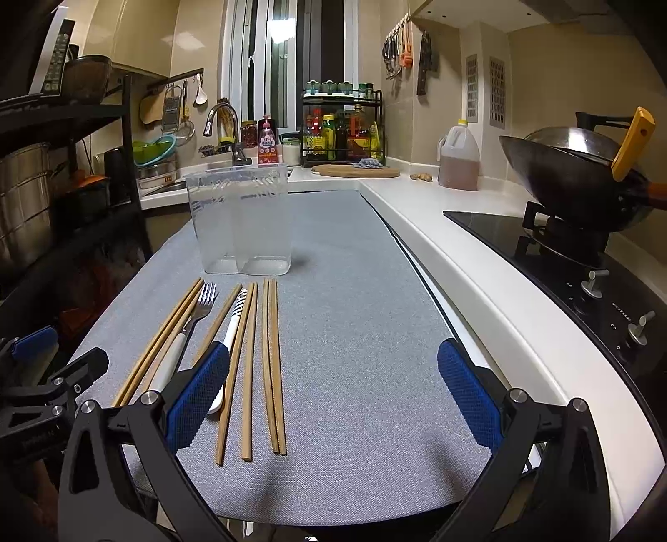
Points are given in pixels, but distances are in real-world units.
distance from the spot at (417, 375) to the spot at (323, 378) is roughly 8.4 centimetres
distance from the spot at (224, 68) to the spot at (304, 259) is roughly 142.1 centimetres
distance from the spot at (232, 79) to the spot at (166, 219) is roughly 98.3 centimetres
